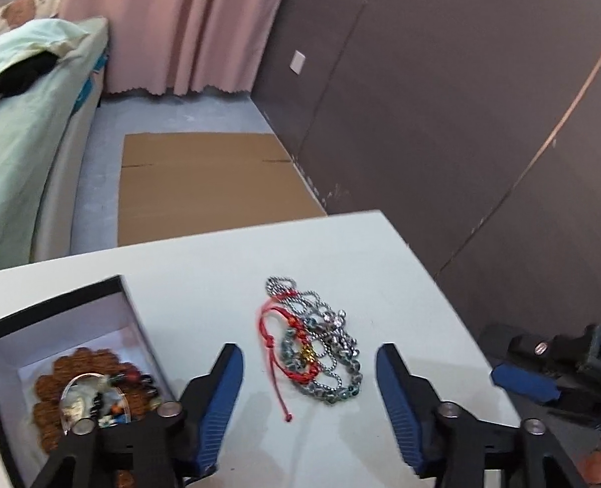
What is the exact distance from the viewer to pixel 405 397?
0.08 m

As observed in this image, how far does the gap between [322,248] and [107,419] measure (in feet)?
0.77

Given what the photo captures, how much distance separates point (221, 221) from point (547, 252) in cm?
84.2

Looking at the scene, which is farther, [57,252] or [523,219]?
[523,219]

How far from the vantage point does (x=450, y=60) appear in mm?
576

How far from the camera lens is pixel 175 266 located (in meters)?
0.23

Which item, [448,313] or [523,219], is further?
[523,219]

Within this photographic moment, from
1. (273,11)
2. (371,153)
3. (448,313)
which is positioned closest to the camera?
(448,313)

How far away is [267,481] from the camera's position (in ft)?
0.48

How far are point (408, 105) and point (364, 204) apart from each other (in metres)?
0.33

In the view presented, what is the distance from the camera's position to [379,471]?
16.7cm

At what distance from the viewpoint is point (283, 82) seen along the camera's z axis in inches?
49.77

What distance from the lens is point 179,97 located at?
1389mm

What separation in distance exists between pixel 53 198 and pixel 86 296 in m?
0.48

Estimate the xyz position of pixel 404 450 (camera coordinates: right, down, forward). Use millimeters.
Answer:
(30, 59, 70)

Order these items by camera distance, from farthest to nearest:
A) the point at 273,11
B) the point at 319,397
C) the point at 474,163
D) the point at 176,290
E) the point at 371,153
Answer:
the point at 273,11, the point at 371,153, the point at 474,163, the point at 176,290, the point at 319,397

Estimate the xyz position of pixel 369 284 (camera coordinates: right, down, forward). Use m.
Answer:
(0.066, 0.038, 0.286)

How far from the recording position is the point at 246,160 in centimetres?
115.6

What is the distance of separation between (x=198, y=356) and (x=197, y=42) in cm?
147.4

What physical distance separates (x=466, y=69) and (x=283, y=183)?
0.74 m

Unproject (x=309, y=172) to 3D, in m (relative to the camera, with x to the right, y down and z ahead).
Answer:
(0.034, -0.275, 1.150)

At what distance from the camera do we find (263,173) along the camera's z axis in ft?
3.71

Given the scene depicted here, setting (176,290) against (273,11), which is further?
(273,11)
